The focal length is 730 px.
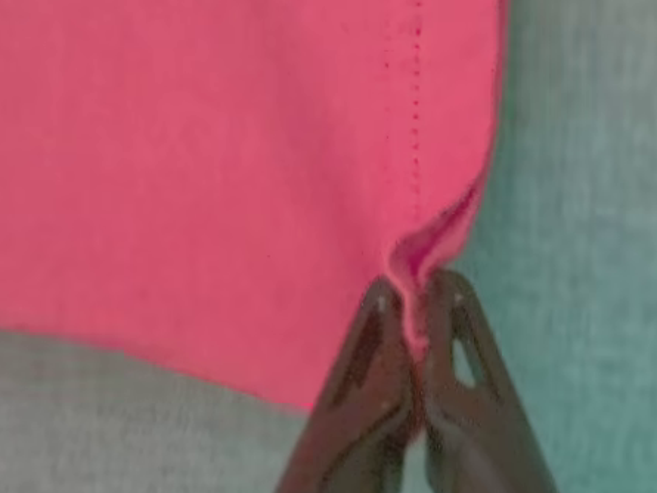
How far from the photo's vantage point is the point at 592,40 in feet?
0.390

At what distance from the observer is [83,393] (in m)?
0.155

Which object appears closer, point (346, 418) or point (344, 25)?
point (346, 418)

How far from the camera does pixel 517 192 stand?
0.124 m

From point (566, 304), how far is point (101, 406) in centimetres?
9.5

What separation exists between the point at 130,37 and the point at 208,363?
60 millimetres

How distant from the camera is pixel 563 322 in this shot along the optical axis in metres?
0.125

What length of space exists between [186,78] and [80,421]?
75 mm

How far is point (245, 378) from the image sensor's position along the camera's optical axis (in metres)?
0.134

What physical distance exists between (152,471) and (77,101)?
0.075 metres

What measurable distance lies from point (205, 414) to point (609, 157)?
0.091 metres

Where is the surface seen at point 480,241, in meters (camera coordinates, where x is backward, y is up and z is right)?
(-0.126, 0.001, 0.027)

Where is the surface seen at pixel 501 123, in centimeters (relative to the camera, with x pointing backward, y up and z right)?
(-12.4, 2.2, 3.0)

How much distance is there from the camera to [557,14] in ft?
0.395

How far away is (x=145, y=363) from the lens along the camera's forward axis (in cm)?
14.9

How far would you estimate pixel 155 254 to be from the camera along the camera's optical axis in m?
0.135

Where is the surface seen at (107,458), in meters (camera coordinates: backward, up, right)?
(-0.156, -0.044, -0.045)

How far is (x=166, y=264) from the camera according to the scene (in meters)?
0.135

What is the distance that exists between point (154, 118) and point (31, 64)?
0.027m
